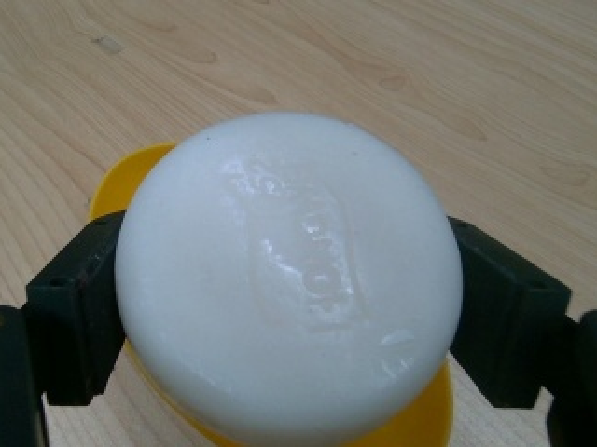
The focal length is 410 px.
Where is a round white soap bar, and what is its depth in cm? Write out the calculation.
Location: (290, 274)
Endpoints: (116, 278), (459, 278)
Span in pixels = 459 - 116 = 343 px
True span: about 6.4 cm
Depth = focal length * true span / span in pixels = 410 * 6.4 / 343 = 7.7 cm
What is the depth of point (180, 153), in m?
0.083
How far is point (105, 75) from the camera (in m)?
0.244
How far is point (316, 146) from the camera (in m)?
0.081
